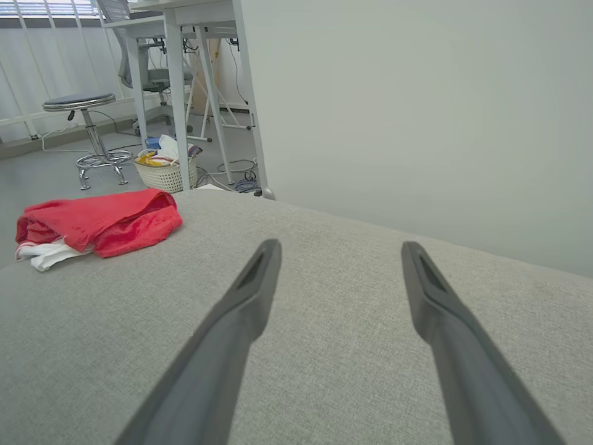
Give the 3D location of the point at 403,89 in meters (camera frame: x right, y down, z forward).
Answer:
(0.198, -0.247, 0.541)

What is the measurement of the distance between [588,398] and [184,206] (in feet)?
1.900

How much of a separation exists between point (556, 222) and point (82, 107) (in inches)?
74.59

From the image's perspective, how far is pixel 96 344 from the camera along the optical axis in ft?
1.014

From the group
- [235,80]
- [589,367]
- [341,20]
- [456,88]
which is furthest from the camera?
[235,80]

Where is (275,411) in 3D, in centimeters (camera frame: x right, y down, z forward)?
(-1.5, 14.1, 22.7)

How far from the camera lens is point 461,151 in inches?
20.62

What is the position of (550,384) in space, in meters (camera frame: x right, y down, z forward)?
(0.198, 0.127, 0.210)

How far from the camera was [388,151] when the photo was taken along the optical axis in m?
0.615

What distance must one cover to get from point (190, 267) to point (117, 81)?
3109 mm

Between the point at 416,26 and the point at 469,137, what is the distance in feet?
0.689

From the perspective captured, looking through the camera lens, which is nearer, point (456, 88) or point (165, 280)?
point (165, 280)

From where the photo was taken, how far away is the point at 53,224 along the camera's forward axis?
0.432 metres

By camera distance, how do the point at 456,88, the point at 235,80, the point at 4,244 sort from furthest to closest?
1. the point at 235,80
2. the point at 4,244
3. the point at 456,88

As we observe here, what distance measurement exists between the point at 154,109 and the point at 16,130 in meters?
0.977

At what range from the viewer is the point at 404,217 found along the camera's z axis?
65.9cm

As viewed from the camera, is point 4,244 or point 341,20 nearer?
point 341,20

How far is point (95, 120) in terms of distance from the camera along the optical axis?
2725 mm

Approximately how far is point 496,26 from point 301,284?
47.4cm

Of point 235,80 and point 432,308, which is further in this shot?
point 235,80

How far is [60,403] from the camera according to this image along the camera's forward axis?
0.263 meters

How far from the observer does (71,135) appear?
8.543 ft

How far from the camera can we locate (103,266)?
0.419 metres
